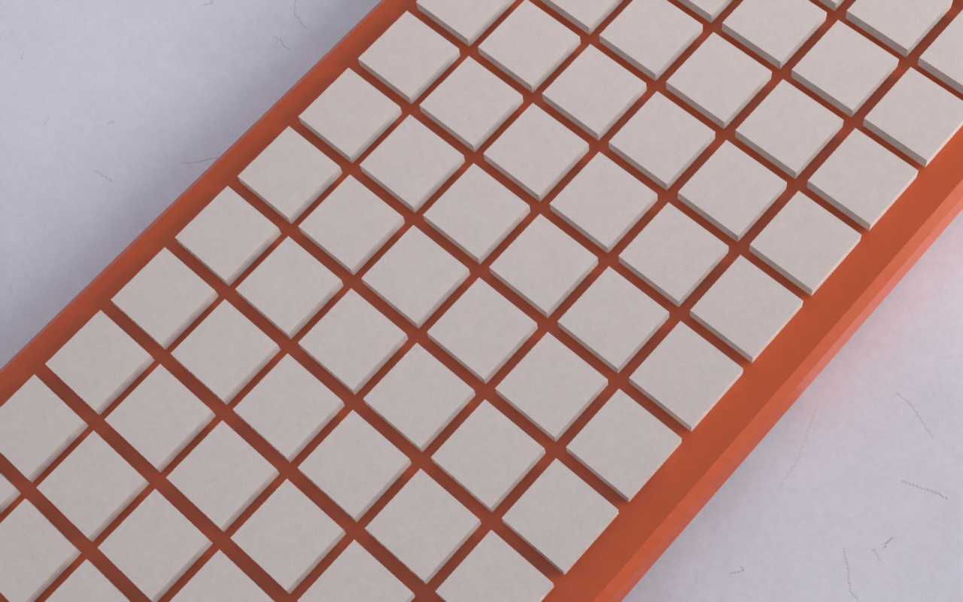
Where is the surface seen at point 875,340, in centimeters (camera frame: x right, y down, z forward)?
(8.2, 0.8, 33.3)

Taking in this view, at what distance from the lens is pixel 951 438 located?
323mm

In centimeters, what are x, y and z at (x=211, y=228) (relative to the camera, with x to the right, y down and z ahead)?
(-5.8, -1.6, 34.2)

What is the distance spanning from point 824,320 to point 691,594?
0.201ft

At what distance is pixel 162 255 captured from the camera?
1.118ft

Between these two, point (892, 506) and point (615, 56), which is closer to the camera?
point (892, 506)

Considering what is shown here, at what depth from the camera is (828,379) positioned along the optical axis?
1.086ft

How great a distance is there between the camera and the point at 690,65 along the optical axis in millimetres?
345

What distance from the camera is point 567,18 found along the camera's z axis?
1.168ft

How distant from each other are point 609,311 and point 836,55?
76 millimetres

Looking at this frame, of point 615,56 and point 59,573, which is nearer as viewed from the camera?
point 59,573

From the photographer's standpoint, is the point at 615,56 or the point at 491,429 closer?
the point at 491,429

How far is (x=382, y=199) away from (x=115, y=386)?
0.069 m

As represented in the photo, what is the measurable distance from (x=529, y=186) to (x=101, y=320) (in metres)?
0.095

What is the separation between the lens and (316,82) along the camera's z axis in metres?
0.357

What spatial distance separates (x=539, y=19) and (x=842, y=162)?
74 millimetres

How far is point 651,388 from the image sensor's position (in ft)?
1.039

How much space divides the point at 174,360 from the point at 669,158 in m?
0.112

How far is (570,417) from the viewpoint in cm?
31.6

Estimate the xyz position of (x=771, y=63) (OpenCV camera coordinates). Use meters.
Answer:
(0.063, -0.052, 0.346)

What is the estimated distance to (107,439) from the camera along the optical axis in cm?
32.8
